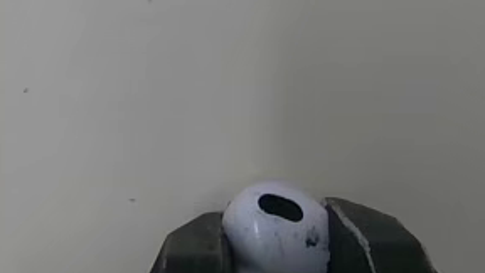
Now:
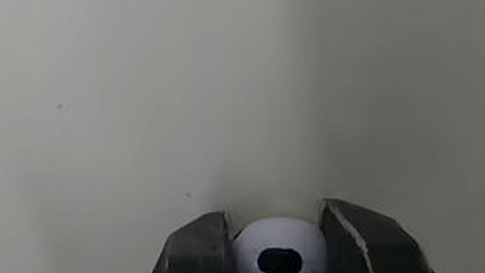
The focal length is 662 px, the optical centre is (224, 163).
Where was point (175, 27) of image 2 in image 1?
[141, 44]
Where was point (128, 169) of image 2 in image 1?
[68, 182]
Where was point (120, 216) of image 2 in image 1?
[48, 234]
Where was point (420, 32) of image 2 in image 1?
[370, 84]
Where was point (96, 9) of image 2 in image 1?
[69, 16]
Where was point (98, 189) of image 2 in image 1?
[32, 200]
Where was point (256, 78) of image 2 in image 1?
[211, 106]
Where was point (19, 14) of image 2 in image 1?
out of view
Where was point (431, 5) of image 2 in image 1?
[382, 61]
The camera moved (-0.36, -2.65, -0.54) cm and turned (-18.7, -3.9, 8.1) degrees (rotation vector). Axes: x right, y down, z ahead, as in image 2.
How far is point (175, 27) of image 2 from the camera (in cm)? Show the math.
Same point in image 1: (141, 44)
Lens distortion: small
With the camera's turn undone = (141, 44) rotated by (18.7, 3.9, -8.1) degrees = (145, -188)
Shift in y = -188 - 27 = -215 px
Pixels from centre = -188 - 163 = -351 px
Depth = (focal length * move down - pixels from centre * move ahead) / shift = (662 * (-2.65) - (-351) * (-0.54)) / (-215) = (-1754.3 - 189.54) / (-215) = -1943.84 / (-215) = 9.0 cm
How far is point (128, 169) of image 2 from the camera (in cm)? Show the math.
Same point in image 1: (68, 182)
Lens distortion: small
With the camera's turn undone = (68, 182) rotated by (18.7, 3.9, -8.1) degrees = (99, -18)
Shift in y = -18 - 169 = -187 px
Pixels from centre = -18 - 163 = -181 px
Depth = (focal length * move down - pixels from centre * move ahead) / shift = (662 * (-2.65) - (-181) * (-0.54)) / (-187) = (-1754.3 - 97.74) / (-187) = -1852.04 / (-187) = 9.9 cm
